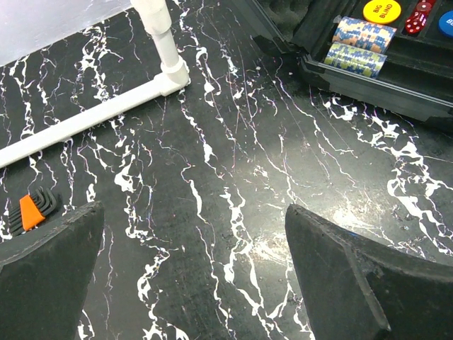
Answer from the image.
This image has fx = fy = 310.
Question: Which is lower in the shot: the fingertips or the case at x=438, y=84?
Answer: The fingertips are lower in the shot.

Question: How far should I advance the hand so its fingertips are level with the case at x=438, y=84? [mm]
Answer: Looks like 239 mm.

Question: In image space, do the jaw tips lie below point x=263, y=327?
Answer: No.

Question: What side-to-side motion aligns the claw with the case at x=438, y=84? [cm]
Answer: It comes to 29.7 cm to the right.

